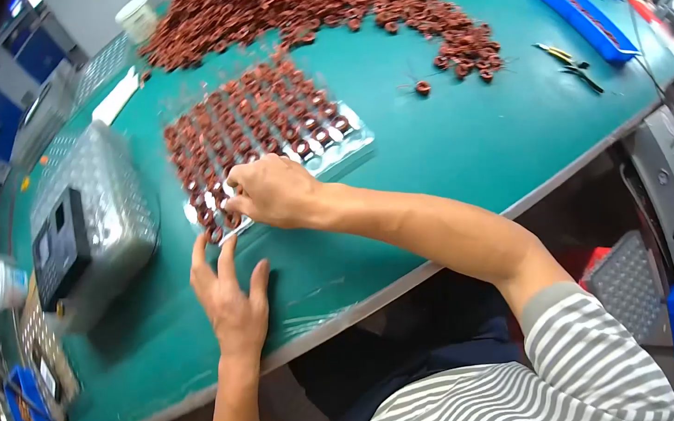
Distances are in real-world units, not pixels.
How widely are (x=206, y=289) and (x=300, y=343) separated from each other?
137 millimetres

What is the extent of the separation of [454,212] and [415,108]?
0.772 ft

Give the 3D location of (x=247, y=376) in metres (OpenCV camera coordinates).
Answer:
(-0.110, 0.185, 0.276)

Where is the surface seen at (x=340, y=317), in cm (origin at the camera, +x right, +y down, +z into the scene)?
(0.3, 13.2, 33.6)

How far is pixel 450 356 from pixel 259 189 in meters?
0.421

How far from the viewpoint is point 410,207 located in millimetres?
274

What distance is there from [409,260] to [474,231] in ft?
0.404

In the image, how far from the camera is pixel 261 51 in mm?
467

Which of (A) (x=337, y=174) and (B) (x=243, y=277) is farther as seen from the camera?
(A) (x=337, y=174)

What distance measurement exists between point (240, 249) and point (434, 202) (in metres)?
0.247

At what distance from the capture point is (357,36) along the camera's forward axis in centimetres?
49.5

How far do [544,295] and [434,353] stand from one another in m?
0.304

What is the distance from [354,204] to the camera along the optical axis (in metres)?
0.278

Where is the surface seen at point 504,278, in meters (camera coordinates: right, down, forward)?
(0.171, 0.066, 0.251)

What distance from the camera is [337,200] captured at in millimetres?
285

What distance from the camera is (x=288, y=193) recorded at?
0.279 metres

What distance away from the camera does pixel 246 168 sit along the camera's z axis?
0.296 metres

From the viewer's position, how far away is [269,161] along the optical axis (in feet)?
0.964

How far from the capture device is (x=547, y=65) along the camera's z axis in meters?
0.447
